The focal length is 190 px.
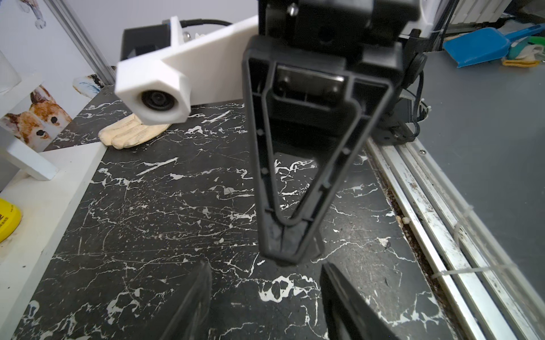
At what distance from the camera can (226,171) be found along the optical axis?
35.4cm

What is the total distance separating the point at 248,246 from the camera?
0.880 feet

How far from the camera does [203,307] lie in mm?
74

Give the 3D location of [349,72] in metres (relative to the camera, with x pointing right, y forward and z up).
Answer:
(0.040, 0.091, 0.041)

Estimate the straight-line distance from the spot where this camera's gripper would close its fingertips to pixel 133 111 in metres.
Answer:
0.12

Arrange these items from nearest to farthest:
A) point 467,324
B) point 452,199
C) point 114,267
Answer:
point 467,324
point 114,267
point 452,199

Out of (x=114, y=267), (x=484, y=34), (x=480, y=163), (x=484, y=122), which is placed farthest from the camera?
(x=484, y=34)

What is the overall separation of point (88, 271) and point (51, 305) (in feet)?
0.15

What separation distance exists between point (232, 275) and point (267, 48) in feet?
0.81

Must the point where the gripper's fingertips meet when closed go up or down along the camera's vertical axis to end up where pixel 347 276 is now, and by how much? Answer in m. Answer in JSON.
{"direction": "down", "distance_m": 0.079}

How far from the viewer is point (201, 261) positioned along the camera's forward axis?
0.26 metres

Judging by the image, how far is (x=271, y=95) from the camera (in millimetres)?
93

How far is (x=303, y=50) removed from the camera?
9.3cm

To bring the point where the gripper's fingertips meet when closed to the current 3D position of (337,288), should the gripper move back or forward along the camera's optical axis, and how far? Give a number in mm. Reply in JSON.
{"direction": "back", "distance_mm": 18}

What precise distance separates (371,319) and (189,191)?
318 millimetres

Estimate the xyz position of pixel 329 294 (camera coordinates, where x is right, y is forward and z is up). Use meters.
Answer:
(0.028, 0.084, -0.054)

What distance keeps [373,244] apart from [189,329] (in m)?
0.26

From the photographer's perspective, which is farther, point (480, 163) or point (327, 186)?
point (480, 163)

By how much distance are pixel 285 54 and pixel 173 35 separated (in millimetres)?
74

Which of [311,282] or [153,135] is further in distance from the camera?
[153,135]

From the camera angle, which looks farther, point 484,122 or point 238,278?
point 484,122

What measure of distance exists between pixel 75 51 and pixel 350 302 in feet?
2.93

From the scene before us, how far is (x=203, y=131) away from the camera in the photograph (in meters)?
0.43

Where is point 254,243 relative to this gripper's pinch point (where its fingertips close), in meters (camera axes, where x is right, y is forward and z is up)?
(-0.017, 0.174, -0.054)

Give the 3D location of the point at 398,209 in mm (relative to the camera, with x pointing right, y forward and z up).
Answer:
(206, 299, -66)

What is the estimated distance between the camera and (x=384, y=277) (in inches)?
9.16

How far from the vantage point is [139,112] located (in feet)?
0.38
